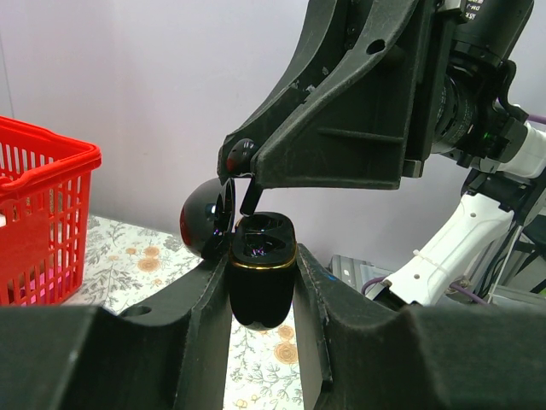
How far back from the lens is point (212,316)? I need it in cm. 8.1 cm.
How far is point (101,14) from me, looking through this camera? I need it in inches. 23.5 in.
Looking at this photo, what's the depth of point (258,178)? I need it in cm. 12.6 cm.
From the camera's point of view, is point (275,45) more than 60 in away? No.
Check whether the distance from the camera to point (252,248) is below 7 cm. No.
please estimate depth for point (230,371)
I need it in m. 0.464 m.
